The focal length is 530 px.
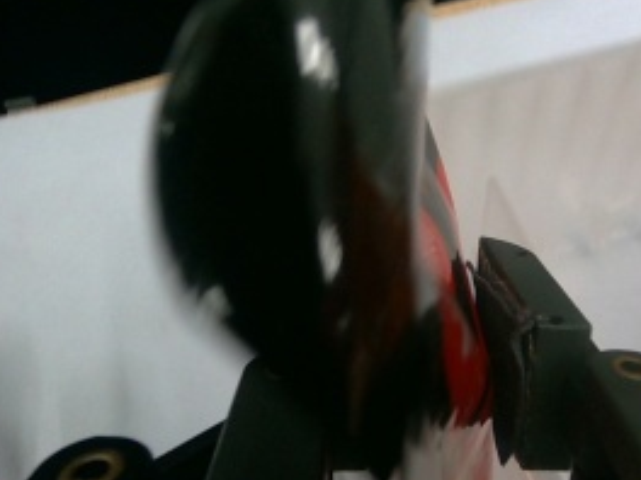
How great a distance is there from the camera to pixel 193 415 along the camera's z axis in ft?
0.659

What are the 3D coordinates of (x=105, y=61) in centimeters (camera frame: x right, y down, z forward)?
(-14.4, -12.1, 37.8)

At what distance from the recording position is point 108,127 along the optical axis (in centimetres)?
30.4

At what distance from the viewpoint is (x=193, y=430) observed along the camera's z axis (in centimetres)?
19.8

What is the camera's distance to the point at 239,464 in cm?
5.8

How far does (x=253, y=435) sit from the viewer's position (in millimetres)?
62

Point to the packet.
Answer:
[292,207]

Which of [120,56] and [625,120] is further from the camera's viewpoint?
[120,56]

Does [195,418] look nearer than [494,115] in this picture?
No

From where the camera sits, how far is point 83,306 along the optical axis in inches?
9.40

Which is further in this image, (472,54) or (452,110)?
(472,54)

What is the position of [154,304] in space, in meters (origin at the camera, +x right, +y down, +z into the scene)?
(-0.070, 0.028, 0.232)

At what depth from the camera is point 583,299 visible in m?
0.195

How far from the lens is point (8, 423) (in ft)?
0.700

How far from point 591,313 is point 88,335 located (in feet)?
0.669

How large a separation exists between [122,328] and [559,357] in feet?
0.646

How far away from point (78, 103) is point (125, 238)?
0.376 ft

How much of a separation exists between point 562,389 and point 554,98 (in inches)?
4.16
